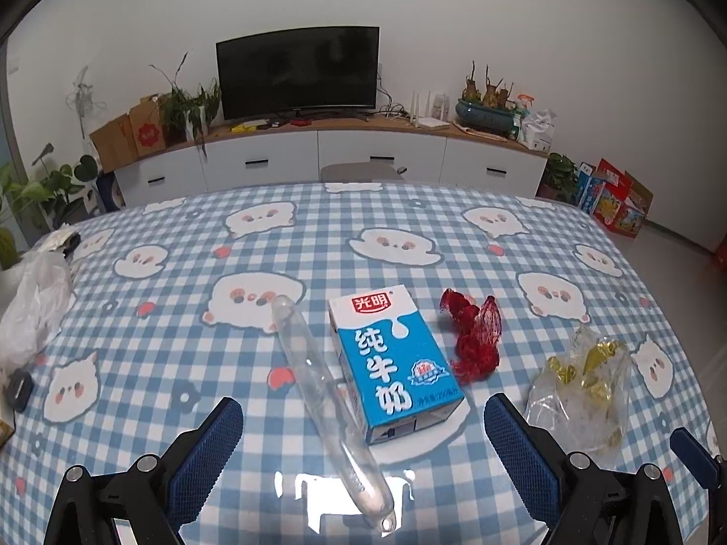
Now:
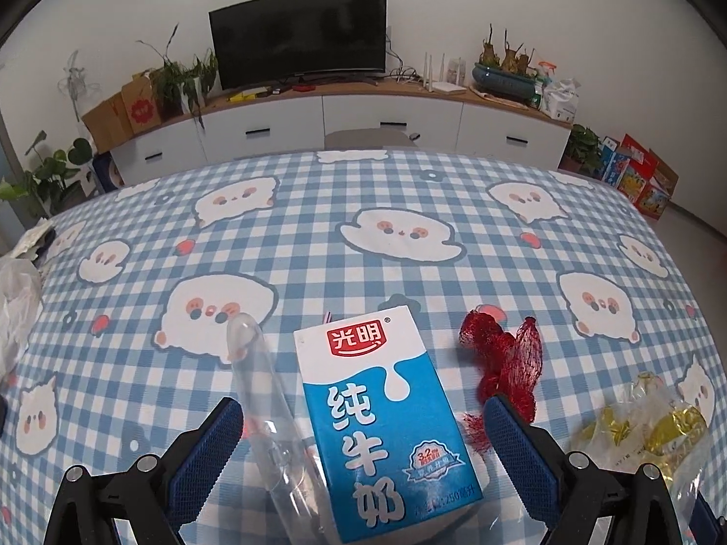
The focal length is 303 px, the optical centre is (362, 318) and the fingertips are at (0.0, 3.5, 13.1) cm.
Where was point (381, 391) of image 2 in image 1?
[390, 333]
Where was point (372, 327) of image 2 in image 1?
[381, 296]
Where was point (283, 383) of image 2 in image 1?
[315, 343]
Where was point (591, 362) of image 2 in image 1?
[545, 333]
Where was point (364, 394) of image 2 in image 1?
[379, 334]
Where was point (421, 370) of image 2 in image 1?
[415, 321]
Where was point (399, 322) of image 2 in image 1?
[399, 293]
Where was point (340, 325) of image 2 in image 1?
[360, 295]
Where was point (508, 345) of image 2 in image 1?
[475, 314]
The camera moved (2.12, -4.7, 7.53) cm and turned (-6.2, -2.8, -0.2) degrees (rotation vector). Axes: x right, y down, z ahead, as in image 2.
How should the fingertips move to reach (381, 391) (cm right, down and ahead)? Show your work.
Match in image 1: (390, 333)
Lens distortion: small
Without the rotation = (390, 333) rotated by (6.2, 2.8, 0.2) degrees = (405, 300)
Shift in y = 300 - 391 = -91 px
Pixels from centre = 300 - 318 = -18 px
Depth = (focal length * move down - pixels from centre * move ahead) / shift = (303 * (-4.7) - (-18) * 7.53) / (-91) = (-1424.1 - (-135.54)) / (-91) = -1288.56 / (-91) = 14.2 cm
Right of the camera = (x - centre x) * depth / focal length = (381 - 362) * 14.2 / 303 = 0.9 cm
Down from the camera = (y - centre y) * depth / focal length = (391 - 318) * 14.2 / 303 = 3.4 cm
From the fingertips = (right, down, depth) - fingertips = (0.9, 3.4, 14.2) - (0.0, 3.5, 13.1) = (0.9, -0.1, 1.1) cm
Between the fingers? maybe
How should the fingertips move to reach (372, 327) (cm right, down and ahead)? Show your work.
Match in image 1: (381, 296)
Lens distortion: small
Without the rotation = (381, 296) rotated by (6.2, 2.8, 0.2) degrees = (396, 263)
Shift in y = 263 - 327 = -64 px
Pixels from centre = 263 - 318 = -55 px
Depth = (focal length * move down - pixels from centre * move ahead) / shift = (303 * (-4.7) - (-55) * 7.53) / (-64) = (-1424.1 - (-414.15)) / (-64) = -1009.95 / (-64) = 15.8 cm
Right of the camera = (x - centre x) * depth / focal length = (372 - 362) * 15.8 / 303 = 0.5 cm
Down from the camera = (y - centre y) * depth / focal length = (327 - 318) * 15.8 / 303 = 0.5 cm
From the fingertips = (right, down, depth) - fingertips = (0.5, 0.5, 15.8) - (0.0, 3.5, 13.1) = (0.5, -3.0, 2.7) cm
Between the fingers? no
